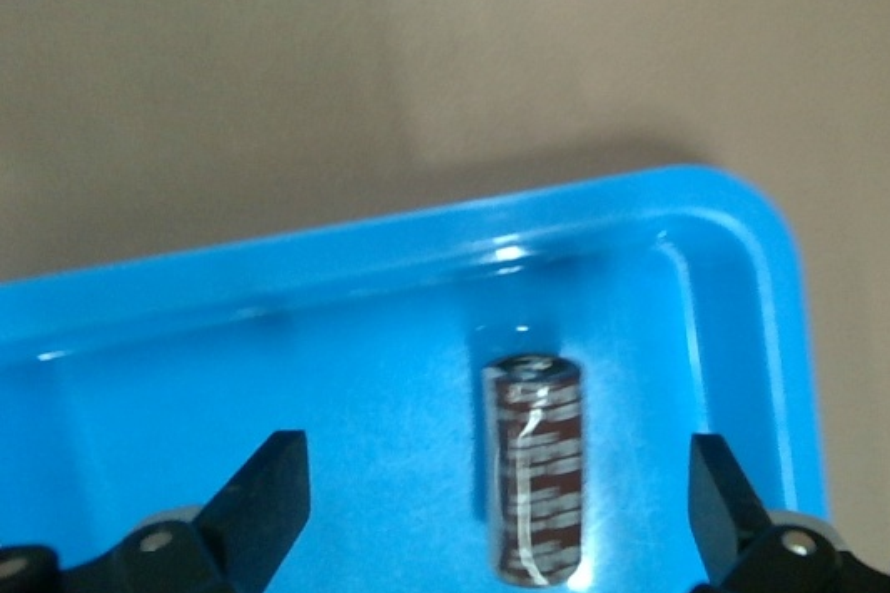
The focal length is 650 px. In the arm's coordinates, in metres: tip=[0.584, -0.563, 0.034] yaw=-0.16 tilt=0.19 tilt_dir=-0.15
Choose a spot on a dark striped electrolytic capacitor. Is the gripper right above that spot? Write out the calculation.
Dark striped electrolytic capacitor: pixel (535, 470)
Where the gripper would land: (491, 441)
Gap right in the picture ~ 0.011 m
Gap up in the picture ~ -0.007 m
Picture right, in the arm's axes = (cos(yaw), sin(yaw)) = (cos(-0.16), sin(-0.16)) = (0.987, -0.159)
Picture up, in the arm's axes = (-sin(yaw), cos(yaw)) = (0.159, 0.987)
Move = gap right * picture right + gap up * picture up = 0.011 * (0.987, -0.159) + (-0.007) * (0.159, 0.987) = (0.010, -0.009) m
New position = tip + move = (0.584, -0.563) + (0.010, -0.009) = (0.594, -0.572) m
Length of the move = sqrt(0.010**2 + (-0.009)**2) = 0.013 m
Lined up (within 0.02 m)? 0.013 < 0.02, so yes
